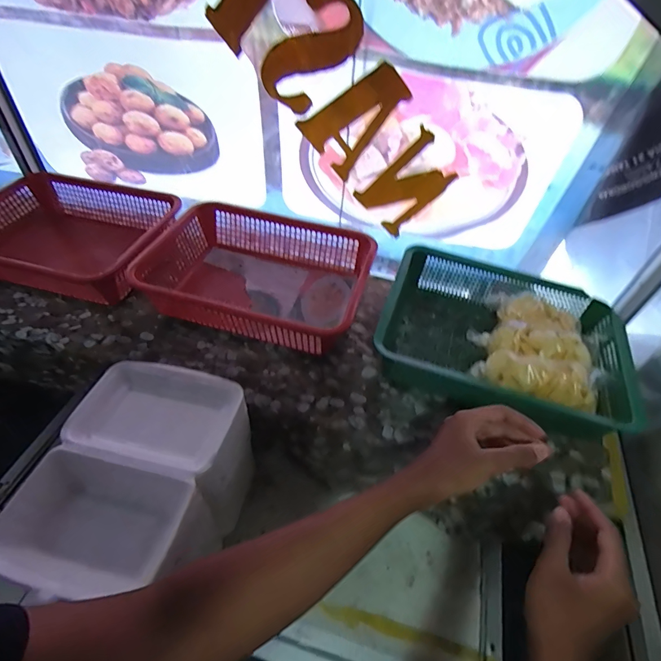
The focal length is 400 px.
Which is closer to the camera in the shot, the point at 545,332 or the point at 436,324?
the point at 545,332

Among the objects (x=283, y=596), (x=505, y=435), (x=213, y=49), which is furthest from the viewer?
(x=213, y=49)

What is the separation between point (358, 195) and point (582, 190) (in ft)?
1.500

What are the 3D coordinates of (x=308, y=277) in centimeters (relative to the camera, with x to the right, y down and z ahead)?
(-4.1, -9.7, 73.7)

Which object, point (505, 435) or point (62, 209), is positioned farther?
point (62, 209)

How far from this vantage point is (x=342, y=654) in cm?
54.5

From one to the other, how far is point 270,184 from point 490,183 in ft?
1.549

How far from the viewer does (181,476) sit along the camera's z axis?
0.434 m

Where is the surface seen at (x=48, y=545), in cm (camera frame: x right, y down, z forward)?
(-28.9, 22.0, 39.6)

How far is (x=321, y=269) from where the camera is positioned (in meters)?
0.755

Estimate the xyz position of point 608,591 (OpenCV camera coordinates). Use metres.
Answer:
(0.224, 0.212, 0.320)

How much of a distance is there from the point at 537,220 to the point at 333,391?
603mm

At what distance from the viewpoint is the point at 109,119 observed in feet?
2.791

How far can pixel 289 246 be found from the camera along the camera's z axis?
74.7 centimetres

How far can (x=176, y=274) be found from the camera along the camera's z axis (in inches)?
27.57

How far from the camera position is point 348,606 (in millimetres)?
578

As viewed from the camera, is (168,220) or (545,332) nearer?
(545,332)

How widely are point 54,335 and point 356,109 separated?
0.556m

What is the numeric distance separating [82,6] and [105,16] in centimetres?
3.4

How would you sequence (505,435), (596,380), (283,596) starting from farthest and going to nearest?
(596,380)
(505,435)
(283,596)

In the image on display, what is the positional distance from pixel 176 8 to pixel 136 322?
1.704 feet

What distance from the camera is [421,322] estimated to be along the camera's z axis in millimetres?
677

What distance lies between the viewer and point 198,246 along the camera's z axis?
2.456ft
